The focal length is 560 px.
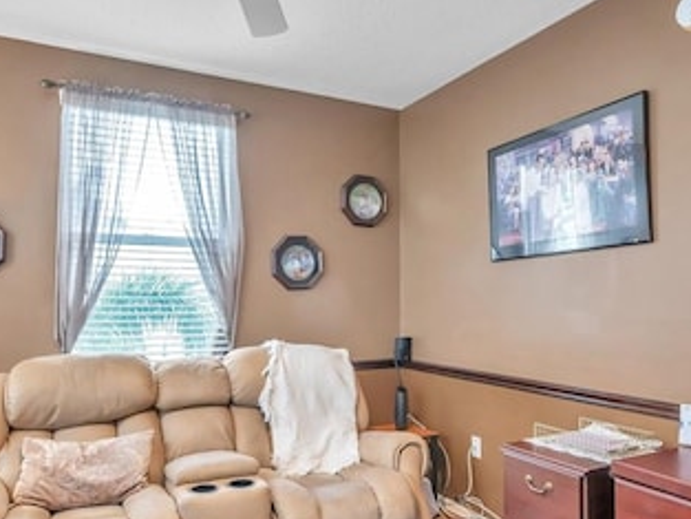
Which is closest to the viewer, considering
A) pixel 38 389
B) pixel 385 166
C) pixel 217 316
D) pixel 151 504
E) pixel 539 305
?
pixel 151 504

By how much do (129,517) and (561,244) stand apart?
222 cm

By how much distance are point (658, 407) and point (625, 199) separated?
0.87 meters

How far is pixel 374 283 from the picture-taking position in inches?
152

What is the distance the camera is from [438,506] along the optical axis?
3.27m

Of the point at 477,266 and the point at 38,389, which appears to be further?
the point at 477,266

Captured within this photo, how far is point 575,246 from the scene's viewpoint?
2636mm

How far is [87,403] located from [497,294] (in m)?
2.16

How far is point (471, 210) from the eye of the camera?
11.0 feet

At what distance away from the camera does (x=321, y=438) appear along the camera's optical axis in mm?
2739

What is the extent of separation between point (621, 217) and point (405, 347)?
1761 millimetres

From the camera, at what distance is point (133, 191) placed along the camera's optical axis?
10.5 ft

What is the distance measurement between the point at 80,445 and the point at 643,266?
97.7 inches

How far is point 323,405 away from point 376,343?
3.47 ft

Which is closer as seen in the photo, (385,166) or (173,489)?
(173,489)

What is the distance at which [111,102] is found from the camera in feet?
10.3

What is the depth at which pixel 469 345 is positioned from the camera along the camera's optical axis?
3.31 metres

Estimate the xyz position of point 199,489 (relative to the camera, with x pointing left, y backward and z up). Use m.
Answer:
(0.57, -2.14, -0.91)

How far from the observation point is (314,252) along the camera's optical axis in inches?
144

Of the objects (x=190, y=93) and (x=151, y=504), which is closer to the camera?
(x=151, y=504)

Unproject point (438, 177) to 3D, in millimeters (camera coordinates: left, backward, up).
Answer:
(-599, -3647, 516)

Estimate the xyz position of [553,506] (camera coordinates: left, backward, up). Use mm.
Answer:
(-765, -2008, -916)

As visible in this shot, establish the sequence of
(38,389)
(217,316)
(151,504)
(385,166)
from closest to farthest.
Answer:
(151,504) < (38,389) < (217,316) < (385,166)
